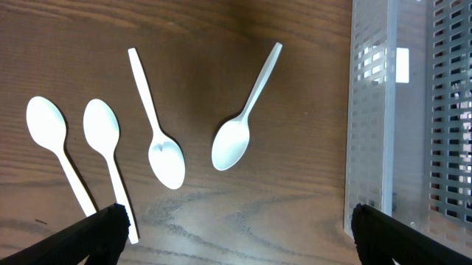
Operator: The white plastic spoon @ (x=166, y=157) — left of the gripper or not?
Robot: Yes.
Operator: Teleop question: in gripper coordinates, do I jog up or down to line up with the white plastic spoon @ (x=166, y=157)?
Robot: Down.
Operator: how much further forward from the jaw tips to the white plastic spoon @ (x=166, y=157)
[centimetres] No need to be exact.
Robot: 16 cm.
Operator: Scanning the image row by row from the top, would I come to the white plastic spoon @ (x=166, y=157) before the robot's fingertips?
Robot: Yes.
